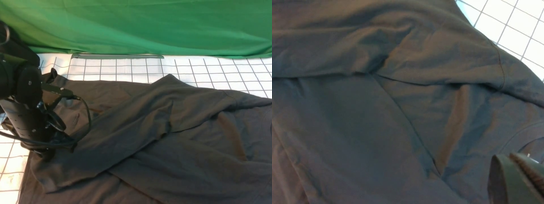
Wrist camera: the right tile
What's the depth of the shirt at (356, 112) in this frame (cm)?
39.0 cm

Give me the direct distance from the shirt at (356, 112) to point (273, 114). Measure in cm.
12.0 cm

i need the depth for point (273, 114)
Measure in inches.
15.1 in

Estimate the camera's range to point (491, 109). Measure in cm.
40.0 cm

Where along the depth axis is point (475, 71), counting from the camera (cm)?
40.3 cm

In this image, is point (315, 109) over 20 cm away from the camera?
Yes

